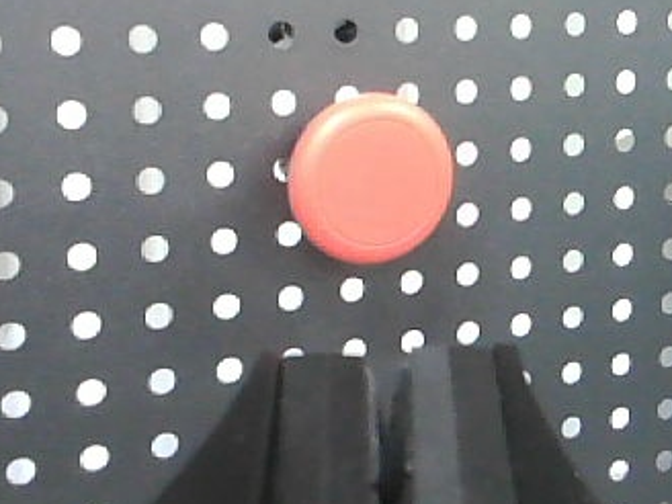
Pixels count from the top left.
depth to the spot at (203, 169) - 23 cm
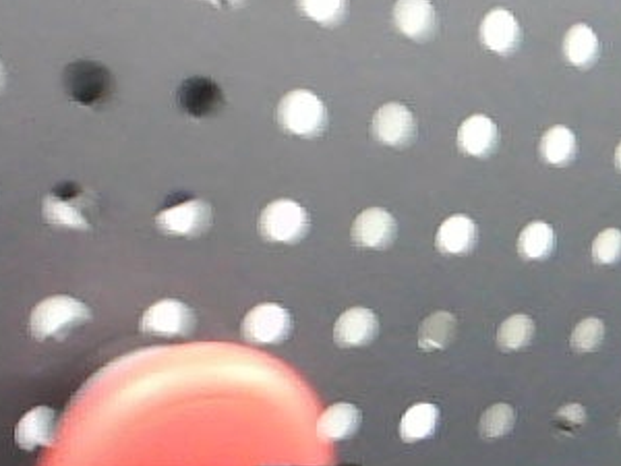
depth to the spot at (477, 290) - 17 cm
